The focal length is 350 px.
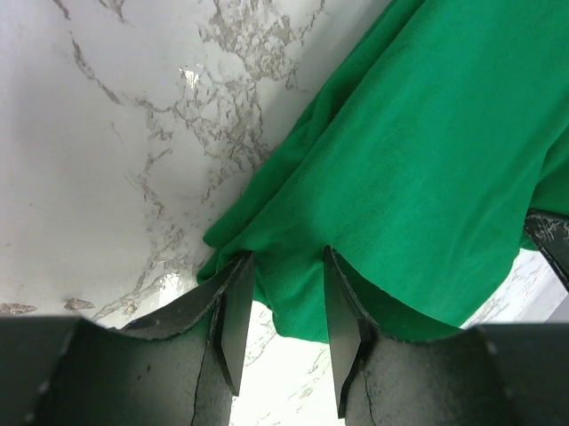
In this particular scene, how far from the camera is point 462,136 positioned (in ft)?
0.547

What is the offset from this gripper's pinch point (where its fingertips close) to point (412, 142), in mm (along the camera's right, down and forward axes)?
(55, -50, 2)

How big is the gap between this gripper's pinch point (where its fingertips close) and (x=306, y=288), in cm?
2.4

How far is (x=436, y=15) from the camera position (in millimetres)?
122

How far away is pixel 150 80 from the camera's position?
0.321 feet

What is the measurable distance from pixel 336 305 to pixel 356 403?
0.034 metres

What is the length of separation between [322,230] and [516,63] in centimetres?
12.0

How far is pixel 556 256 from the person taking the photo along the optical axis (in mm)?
217

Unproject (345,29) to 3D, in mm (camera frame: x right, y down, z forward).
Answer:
(19, -64, 120)

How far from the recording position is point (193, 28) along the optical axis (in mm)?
96

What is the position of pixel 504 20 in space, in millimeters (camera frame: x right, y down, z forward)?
(89, -81, 143)

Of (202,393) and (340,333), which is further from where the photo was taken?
(340,333)

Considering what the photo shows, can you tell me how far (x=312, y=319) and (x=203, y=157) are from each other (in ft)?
0.338

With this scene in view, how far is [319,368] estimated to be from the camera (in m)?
0.252

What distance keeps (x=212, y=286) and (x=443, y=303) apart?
19.0cm

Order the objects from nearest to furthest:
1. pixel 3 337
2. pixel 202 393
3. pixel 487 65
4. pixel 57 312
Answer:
pixel 3 337 → pixel 202 393 → pixel 57 312 → pixel 487 65

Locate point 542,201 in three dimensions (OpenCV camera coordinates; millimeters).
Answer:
(160, -9, 217)

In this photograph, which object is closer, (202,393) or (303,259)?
(202,393)

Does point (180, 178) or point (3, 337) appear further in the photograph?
point (180, 178)

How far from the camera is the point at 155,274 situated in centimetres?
13.4

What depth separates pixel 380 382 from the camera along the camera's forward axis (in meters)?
0.060

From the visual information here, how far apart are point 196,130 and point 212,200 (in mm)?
28

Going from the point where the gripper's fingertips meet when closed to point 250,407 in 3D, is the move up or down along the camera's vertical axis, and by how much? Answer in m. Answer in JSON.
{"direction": "down", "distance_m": 0.110}

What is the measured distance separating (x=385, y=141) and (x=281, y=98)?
1.92 inches

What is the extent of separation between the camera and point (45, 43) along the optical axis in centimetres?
8.2

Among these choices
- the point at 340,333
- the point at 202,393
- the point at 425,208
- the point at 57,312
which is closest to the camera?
the point at 202,393

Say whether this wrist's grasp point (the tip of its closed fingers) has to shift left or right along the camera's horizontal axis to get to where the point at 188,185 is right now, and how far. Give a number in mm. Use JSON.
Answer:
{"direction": "left", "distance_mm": 33}
